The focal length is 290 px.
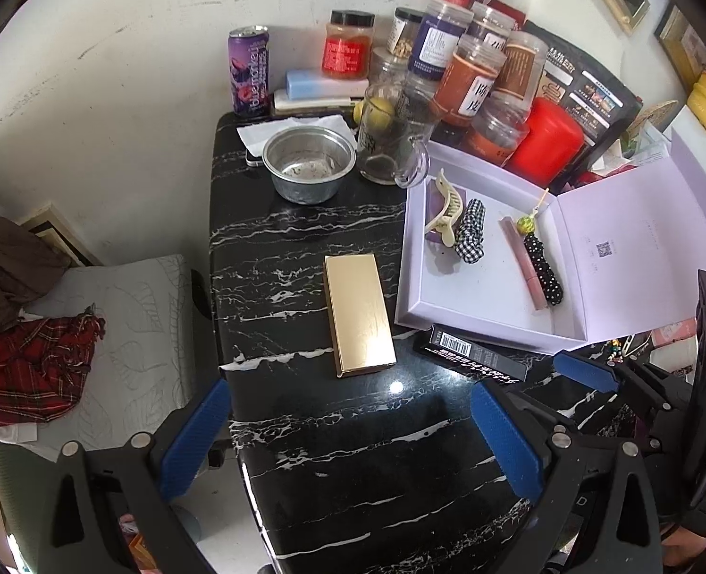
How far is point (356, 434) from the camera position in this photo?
0.748ft

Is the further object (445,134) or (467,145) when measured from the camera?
(467,145)

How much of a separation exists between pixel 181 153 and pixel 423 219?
44.9 centimetres

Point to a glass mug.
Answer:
[390,135]

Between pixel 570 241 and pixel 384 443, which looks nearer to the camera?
pixel 384 443

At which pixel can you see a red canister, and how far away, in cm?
(545,142), 30.6 cm

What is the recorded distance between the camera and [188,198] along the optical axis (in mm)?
524

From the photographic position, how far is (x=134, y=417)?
1.316 ft

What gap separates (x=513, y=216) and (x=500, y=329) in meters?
0.213

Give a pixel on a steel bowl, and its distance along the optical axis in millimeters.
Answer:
(309, 163), 332 millimeters

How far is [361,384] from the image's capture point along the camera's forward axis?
0.247 m

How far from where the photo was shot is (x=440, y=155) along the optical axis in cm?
33.2

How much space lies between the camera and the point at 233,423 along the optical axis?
21.5 centimetres

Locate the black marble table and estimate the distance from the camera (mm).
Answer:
[331, 456], 217 mm

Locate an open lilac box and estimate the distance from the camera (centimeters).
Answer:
(482,300), 30.0 centimeters

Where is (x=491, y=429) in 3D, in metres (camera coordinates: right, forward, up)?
(0.050, 0.086, -0.050)

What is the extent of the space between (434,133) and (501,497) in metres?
0.426

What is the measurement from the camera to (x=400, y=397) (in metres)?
0.248

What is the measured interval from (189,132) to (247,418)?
458mm

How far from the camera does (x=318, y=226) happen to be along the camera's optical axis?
305mm

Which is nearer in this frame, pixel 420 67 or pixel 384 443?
pixel 384 443

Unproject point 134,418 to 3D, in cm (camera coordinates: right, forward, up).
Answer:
(-42.3, 40.1, -25.2)

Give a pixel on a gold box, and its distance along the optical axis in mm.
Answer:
[359, 314], 233 mm
